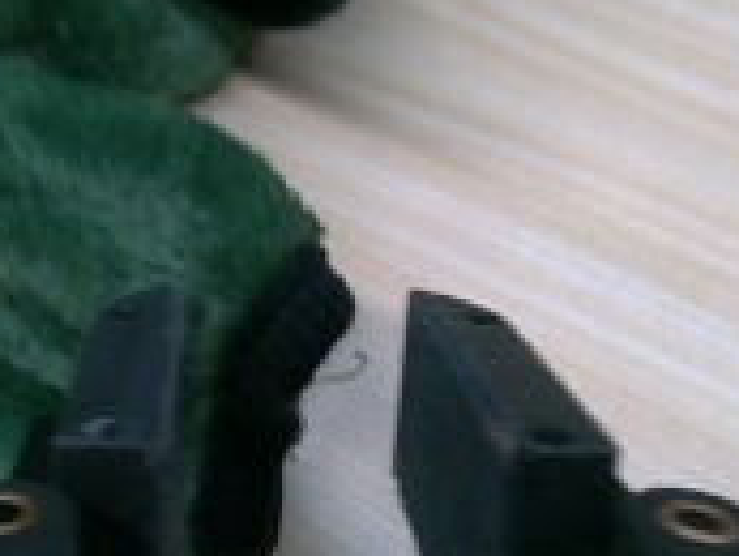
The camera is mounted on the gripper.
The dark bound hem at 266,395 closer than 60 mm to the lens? nope
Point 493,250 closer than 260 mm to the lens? yep
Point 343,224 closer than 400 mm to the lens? yep
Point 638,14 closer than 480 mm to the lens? yep
